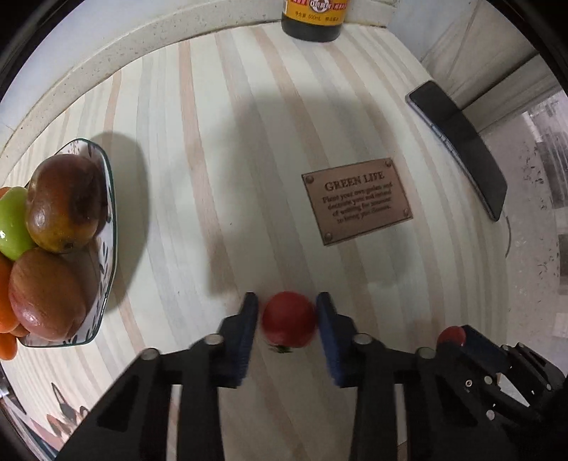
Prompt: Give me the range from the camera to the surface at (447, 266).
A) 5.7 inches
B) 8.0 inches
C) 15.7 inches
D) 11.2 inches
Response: A)

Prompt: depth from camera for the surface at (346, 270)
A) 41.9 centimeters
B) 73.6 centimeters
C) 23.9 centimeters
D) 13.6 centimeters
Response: D)

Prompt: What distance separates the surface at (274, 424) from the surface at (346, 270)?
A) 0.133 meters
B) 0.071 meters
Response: A)

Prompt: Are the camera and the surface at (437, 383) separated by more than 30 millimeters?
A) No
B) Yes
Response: B)

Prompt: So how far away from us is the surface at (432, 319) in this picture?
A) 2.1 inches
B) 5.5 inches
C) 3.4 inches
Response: B)

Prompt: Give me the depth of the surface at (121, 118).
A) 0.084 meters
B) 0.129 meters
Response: B)

